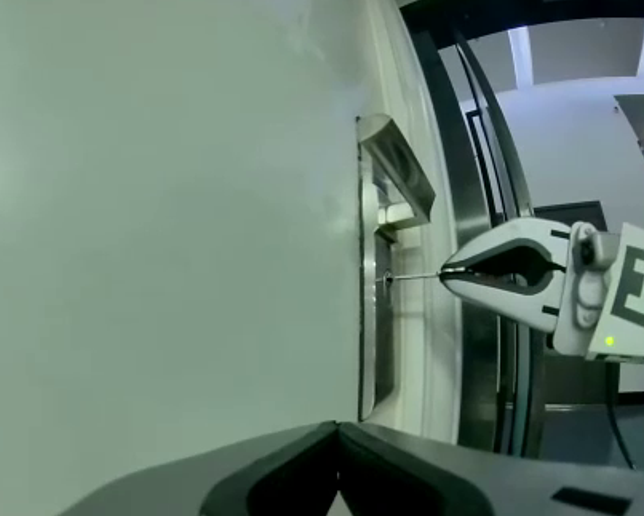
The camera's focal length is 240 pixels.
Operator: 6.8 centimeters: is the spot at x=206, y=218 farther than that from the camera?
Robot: Yep.
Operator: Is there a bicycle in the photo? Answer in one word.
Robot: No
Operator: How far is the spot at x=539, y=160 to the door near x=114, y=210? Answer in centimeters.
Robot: About 409.0 centimeters.
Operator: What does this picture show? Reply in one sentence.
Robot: A white robotic gripper holds a thin metal rod up to a metal lock plate with a lever handle on a pale door.
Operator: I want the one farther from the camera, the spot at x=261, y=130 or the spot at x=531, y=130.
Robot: The spot at x=531, y=130.
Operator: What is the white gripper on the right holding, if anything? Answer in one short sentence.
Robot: It is holding a thin metal rod, possibly a key or tool.
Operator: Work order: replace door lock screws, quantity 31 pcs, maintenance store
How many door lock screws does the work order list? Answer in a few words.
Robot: 31 pcs
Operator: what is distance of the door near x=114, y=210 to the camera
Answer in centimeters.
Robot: About 8.8 centimeters.
